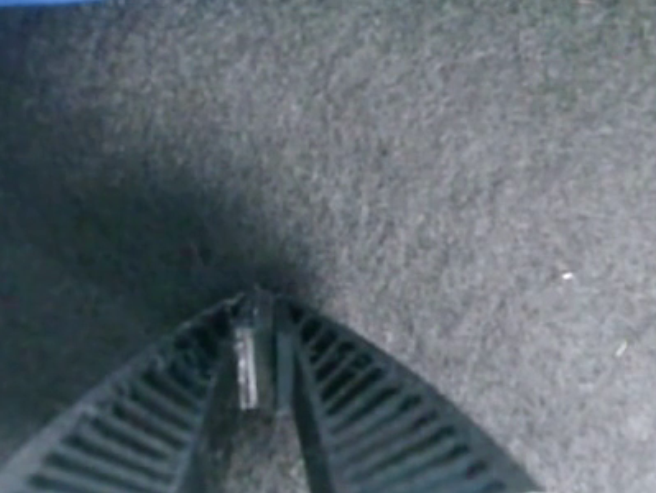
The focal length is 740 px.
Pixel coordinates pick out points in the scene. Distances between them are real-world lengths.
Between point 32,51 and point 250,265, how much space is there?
5.1cm

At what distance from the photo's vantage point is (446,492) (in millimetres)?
87

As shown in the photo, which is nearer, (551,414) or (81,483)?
(81,483)

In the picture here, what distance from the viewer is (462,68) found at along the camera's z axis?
0.396ft

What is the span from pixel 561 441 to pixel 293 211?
5.9 cm

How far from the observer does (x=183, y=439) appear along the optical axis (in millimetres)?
93

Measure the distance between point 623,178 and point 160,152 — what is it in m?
0.076

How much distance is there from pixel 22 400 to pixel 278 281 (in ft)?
0.157

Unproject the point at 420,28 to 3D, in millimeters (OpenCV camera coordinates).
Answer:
(15, -35, 119)

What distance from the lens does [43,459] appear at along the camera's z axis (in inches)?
3.46

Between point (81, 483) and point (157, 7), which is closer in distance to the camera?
point (81, 483)

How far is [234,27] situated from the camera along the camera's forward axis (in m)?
0.119

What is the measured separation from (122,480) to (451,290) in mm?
61

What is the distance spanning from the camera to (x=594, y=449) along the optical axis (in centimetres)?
13.1

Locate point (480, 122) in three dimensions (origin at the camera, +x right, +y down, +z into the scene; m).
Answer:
(0.025, -0.020, 0.122)

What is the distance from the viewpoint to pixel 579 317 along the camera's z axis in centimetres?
12.7

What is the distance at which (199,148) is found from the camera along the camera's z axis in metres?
0.122

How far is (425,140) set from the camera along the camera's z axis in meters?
0.122

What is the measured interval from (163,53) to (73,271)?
4.0 centimetres

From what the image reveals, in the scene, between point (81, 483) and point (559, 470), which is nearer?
point (81, 483)

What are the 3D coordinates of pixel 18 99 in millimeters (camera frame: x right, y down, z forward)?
(-51, -24, 121)
